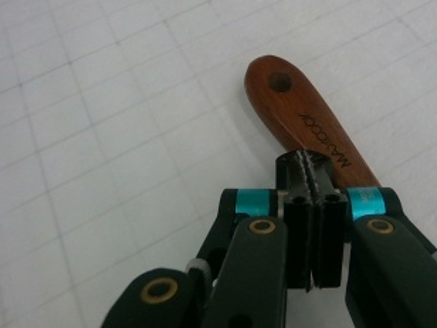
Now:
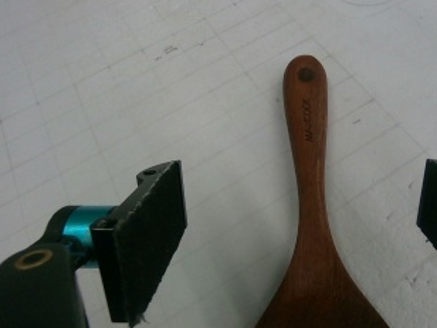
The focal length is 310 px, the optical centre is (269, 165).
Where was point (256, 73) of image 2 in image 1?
[411, 18]
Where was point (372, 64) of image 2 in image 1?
out of view
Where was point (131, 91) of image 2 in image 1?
[245, 33]
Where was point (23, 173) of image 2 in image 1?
[109, 131]
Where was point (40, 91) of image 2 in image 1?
[119, 27]
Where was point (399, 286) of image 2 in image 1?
out of view
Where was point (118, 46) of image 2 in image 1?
out of view
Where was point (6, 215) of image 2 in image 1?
[92, 184]
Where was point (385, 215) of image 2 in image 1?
out of view
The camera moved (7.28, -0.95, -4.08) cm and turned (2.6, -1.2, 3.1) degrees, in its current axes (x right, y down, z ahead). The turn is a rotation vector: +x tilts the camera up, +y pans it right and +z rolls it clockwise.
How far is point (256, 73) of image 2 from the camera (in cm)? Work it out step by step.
Match in image 1: (411, 18)
Lens distortion: small
Without the rotation = (411, 18) rotated by (-2.6, 1.2, -3.1) degrees = (408, 26)
Shift in x = 408 - 256 = 152 px
Pixels from centre = 408 - 269 = 139 px
Depth = (focal length * move right - pixels from centre * move ahead) / shift = (310 * 7.28 - 139 * (-4.08)) / 152 = (2256.8 - (-567.12)) / 152 = 2823.92 / 152 = 18.6 cm
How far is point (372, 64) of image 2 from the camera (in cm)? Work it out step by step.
Match in image 1: out of view, so can't triangulate
Estimated depth: about 17.7 cm
